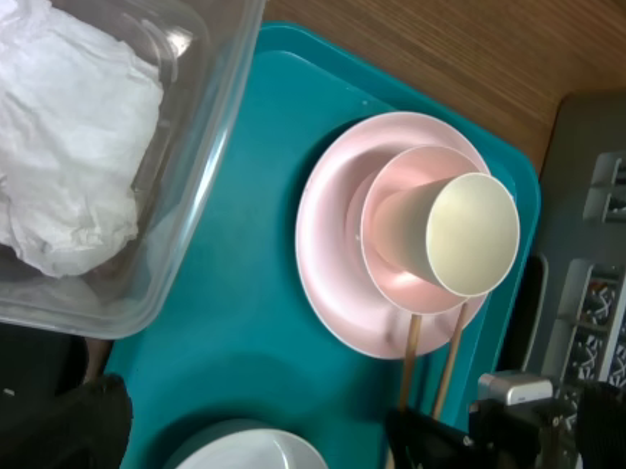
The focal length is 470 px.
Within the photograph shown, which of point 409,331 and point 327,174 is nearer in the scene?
point 327,174

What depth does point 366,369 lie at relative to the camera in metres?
0.365

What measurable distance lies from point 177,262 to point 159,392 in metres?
0.138

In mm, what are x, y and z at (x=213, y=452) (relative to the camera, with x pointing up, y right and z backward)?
(-145, -65, -317)

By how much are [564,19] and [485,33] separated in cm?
10.7

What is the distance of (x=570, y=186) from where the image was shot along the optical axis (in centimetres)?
40.1

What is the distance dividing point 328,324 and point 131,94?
190 millimetres

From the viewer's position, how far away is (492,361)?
39.9 cm

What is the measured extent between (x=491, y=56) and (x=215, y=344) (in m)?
0.331

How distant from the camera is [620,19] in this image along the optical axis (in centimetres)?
46.4

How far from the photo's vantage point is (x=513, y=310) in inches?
16.18

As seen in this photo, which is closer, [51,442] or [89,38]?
[51,442]

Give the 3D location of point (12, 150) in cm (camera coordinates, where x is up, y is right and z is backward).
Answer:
(4.1, -14.4, -23.8)

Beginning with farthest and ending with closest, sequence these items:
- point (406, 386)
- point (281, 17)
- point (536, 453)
point (406, 386)
point (281, 17)
point (536, 453)

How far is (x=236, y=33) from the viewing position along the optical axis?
0.218 metres

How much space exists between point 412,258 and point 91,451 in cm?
22.4

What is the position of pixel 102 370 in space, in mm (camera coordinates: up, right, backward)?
(-82, -126, -293)

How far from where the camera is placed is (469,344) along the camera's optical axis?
1.331 feet

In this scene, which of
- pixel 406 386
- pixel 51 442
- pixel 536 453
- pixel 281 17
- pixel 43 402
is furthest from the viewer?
pixel 406 386

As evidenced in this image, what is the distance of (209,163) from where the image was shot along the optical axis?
0.211m

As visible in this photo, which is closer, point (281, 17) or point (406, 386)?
point (281, 17)

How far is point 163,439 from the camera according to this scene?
1.017 feet

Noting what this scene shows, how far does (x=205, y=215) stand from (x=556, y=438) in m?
0.248
